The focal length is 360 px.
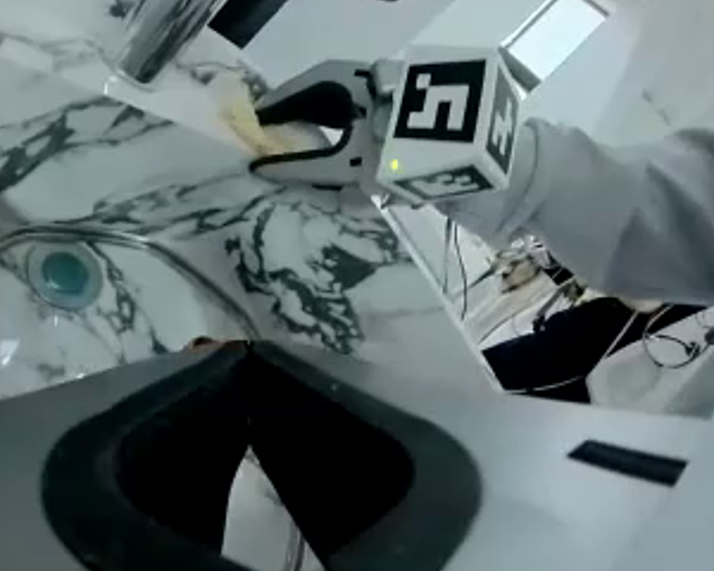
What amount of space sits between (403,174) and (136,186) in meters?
0.19

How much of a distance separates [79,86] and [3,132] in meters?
0.05

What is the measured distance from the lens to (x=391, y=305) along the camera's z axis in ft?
1.10

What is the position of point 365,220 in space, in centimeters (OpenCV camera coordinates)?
(0.9, -5.9, 33.5)

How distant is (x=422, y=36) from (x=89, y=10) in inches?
16.99

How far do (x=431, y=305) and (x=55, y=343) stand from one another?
11.16 inches

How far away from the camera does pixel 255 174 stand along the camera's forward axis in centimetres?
28.5

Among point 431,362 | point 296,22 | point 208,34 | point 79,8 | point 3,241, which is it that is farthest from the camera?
point 296,22

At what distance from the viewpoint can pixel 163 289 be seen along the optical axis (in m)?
0.29

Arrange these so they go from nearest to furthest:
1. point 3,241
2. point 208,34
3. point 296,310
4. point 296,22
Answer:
1. point 3,241
2. point 208,34
3. point 296,310
4. point 296,22

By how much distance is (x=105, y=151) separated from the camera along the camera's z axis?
0.583 ft

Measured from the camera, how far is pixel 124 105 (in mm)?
156

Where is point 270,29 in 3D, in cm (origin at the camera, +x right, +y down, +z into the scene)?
(-13.0, -44.3, 51.0)

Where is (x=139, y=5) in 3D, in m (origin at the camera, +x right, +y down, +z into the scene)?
(-0.123, -0.164, 0.142)

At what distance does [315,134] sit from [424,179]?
0.18 metres

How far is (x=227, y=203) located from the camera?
1.064 ft

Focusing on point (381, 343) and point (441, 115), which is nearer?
point (441, 115)

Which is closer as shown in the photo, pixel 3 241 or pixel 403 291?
pixel 3 241

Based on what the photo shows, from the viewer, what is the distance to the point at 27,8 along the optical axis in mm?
104

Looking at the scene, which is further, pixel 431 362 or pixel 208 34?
pixel 431 362

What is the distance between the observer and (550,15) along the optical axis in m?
3.77

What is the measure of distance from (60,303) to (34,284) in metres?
0.02

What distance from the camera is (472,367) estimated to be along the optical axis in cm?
31.4
